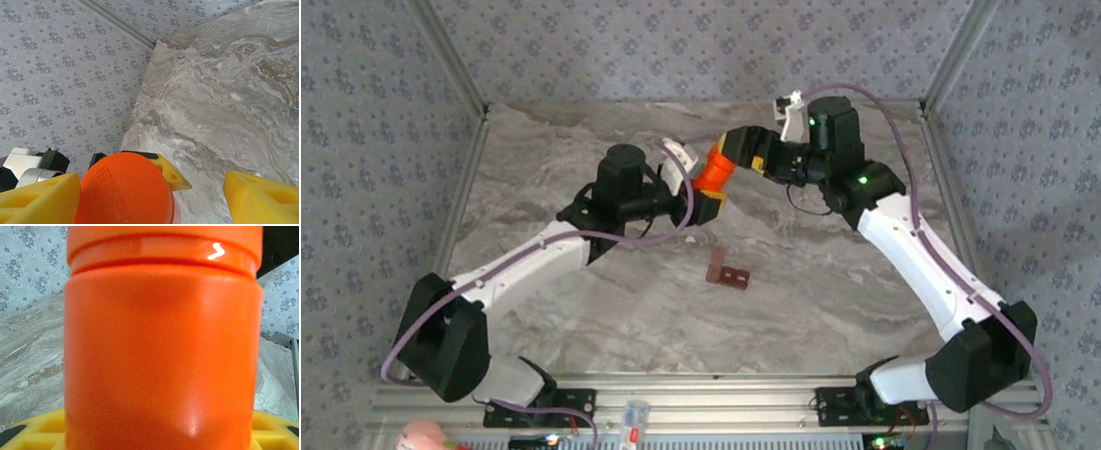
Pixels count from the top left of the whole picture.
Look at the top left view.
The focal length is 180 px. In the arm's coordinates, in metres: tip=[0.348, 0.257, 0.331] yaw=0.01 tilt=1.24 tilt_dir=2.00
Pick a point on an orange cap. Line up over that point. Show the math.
Orange cap: pixel (123, 191)
Going straight down, the gripper lands at: (152, 181)
Offset right in the image ≈ -0.012 m
Offset up in the image ≈ -0.004 m
Image right, in the arm's axes = (cos(yaw), sin(yaw)) = (cos(0.01), sin(0.01)) = (1.000, 0.010)
Image up, in the arm's axes = (-sin(yaw), cos(yaw)) = (-0.010, 1.000)
Move = offset right × image right + offset up × image up = -0.012 × (1.000, 0.010) + (-0.004) × (-0.010, 1.000) = (-0.012, -0.004) m
Target = tip + move = (0.348, 0.257) + (-0.012, -0.004) = (0.336, 0.253) m
Distance to move = √((-0.012)² + (-0.004)²) = 0.013 m
Lined up to begin with (within 0.02 m)? 0.013 < 0.02, so yes
